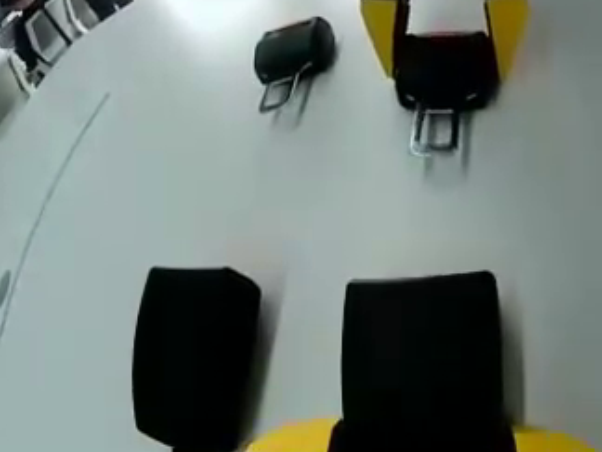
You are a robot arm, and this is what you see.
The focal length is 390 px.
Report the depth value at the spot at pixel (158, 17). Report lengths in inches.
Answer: Depth: 19.9 in.
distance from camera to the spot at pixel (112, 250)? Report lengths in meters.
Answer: 0.249 m from the camera.
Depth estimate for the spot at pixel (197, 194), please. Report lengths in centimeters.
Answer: The spot at pixel (197, 194) sits about 23.7 cm away.
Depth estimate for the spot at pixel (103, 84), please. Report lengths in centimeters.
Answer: 44.0 cm from the camera.
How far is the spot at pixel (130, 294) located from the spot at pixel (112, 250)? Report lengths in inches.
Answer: They're about 1.8 in apart.
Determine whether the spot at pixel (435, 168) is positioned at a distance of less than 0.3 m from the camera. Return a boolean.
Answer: True
